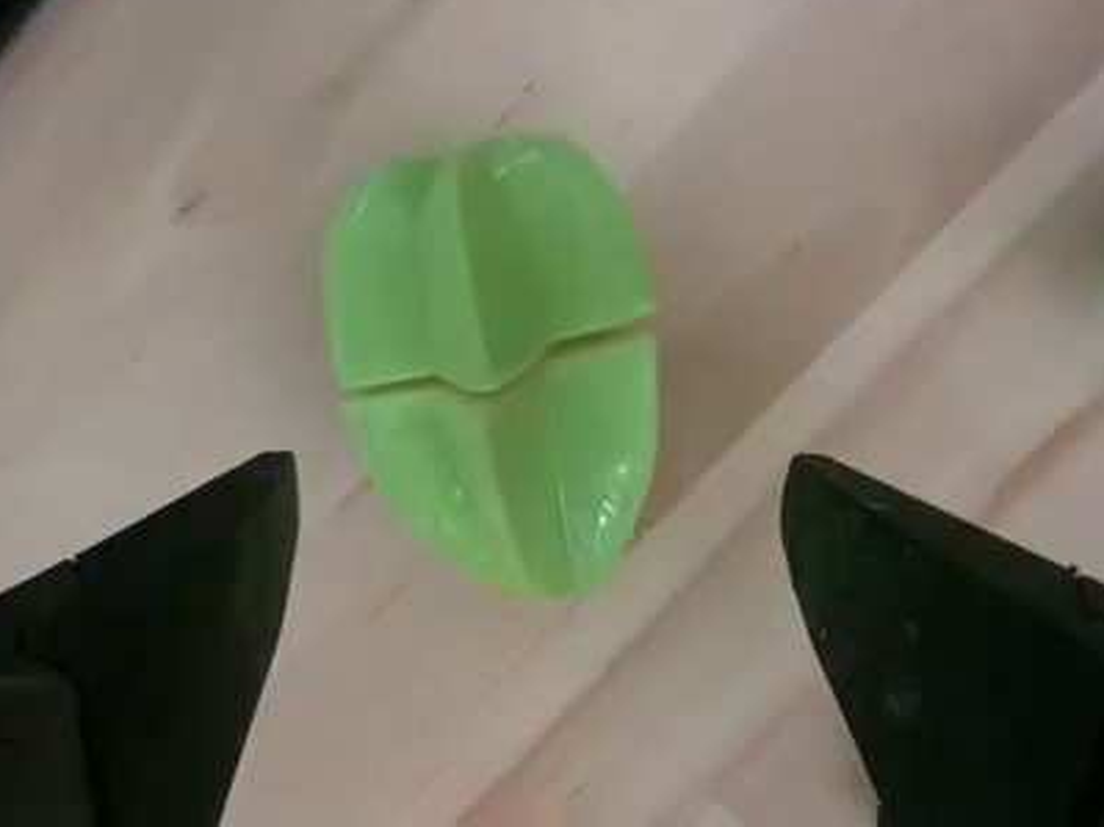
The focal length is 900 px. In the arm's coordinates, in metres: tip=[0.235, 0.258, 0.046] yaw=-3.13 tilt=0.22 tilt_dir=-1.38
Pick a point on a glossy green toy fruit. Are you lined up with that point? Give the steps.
Glossy green toy fruit: pixel (491, 289)
Going straight down, the gripper lands at: (541, 455)
Gap right in the picture ≈ -0.007 m
Gap up in the picture ≈ 0.024 m
Picture right, in the arm's axes = (cos(yaw), sin(yaw)) = (cos(-3.13), sin(-3.13)) = (-1.000, -0.012)
Picture up, in the arm's axes = (-sin(yaw), cos(yaw)) = (0.012, -1.000)
Move = gap right * picture right + gap up * picture up = -0.007 * (-1.000, -0.012) + 0.024 * (0.012, -1.000) = (0.007, -0.024) m
Goal = tip + move = (0.235, 0.258) + (0.007, -0.024) = (0.242, 0.234) m
Length of the move = sqrt(0.007^2 + (-0.024)^2) = 0.025 m
Lined up (within 0.02 m)? 0.025 >= 0.02, so no
